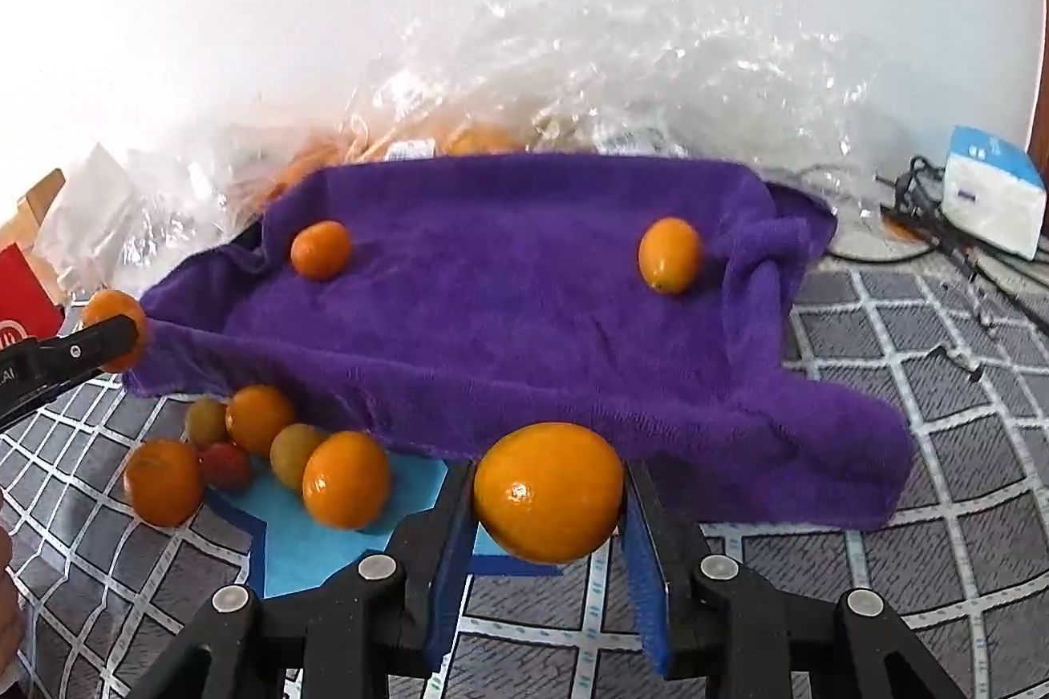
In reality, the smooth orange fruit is 3.2 centimetres wide.
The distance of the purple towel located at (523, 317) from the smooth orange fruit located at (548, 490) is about 14.5 centimetres.
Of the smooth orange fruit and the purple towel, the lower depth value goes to the smooth orange fruit.
